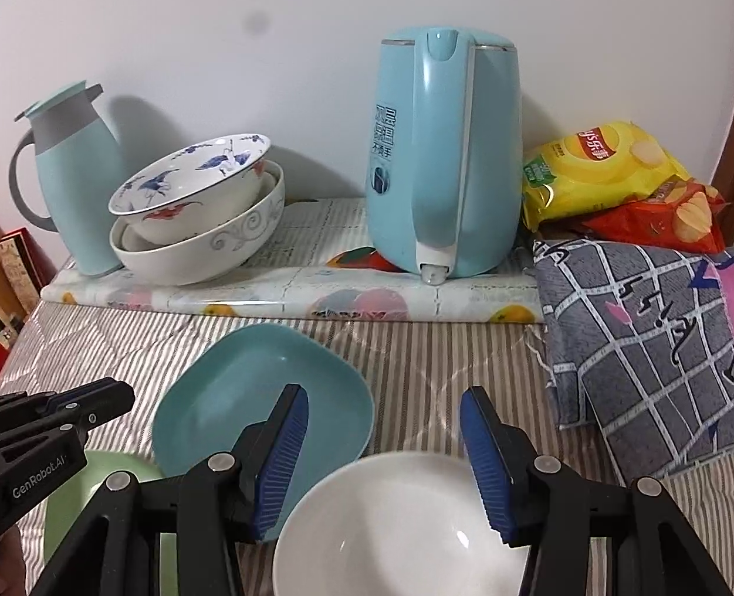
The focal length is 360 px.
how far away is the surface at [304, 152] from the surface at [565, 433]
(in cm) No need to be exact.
39 cm.
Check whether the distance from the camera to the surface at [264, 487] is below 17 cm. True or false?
True.
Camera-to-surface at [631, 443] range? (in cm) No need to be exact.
16 cm.
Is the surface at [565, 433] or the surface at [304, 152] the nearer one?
The surface at [565, 433].
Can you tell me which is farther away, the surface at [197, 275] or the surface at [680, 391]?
The surface at [197, 275].
